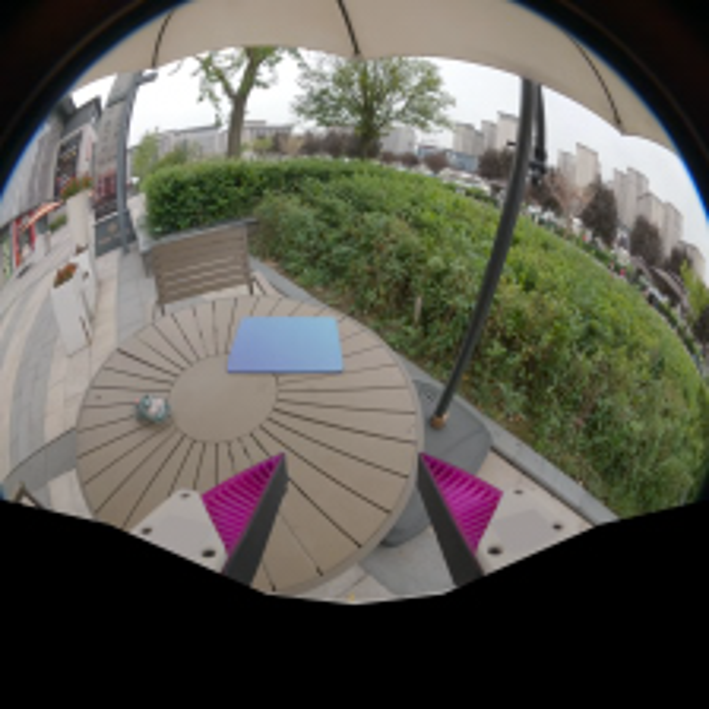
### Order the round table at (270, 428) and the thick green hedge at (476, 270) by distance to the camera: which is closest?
the round table

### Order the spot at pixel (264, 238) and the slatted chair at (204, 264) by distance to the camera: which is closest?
the slatted chair at (204, 264)

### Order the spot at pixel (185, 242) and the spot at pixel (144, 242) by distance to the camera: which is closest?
the spot at pixel (185, 242)

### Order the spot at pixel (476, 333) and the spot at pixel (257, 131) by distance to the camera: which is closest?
the spot at pixel (476, 333)

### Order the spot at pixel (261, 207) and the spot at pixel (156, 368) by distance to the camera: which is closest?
the spot at pixel (156, 368)

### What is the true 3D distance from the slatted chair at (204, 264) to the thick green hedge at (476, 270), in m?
1.48 m

